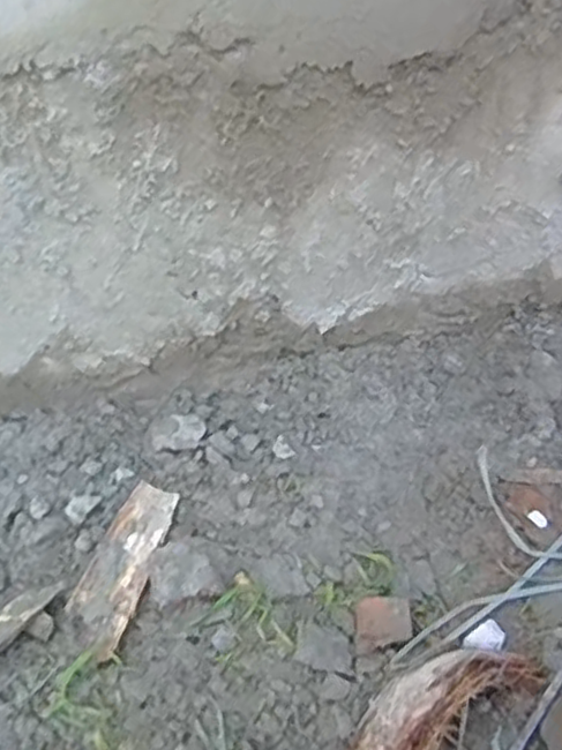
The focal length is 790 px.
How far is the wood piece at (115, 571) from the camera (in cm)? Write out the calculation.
Edges: (161, 489), (82, 647)
Real span ≈ 16.5 cm
Apparent span = sqrt((161 - 82)^2 + (647 - 489)^2) = 177 px
Depth = focal length * real span / apparent span = 790 * 16.5 / 177 = 73.6 cm
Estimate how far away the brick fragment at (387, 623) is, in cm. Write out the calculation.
Edges: (354, 623), (412, 623)
Real span ≈ 5.1 cm
Apparent span = 412 - 354 = 58 px
Depth = focal length * real span / apparent span = 790 * 5.1 / 58 = 69.5 cm
